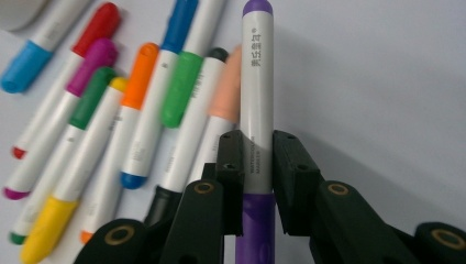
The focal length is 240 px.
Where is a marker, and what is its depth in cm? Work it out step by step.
Pixel: (54, 217)
Edges: (67, 167), (87, 178)
Size in the image = √((87 - 67)² + (178 - 167)²) = 23 px
Physical size ≈ 1.6 cm
Depth = focal length · physical size / size in the image = 240 · 1.6 / 23 = 16.7 cm
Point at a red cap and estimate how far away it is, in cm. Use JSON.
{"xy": [103, 22], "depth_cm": 18.2}
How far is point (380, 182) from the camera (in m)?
0.118
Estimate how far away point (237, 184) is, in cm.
7.3
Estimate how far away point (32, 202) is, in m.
0.169
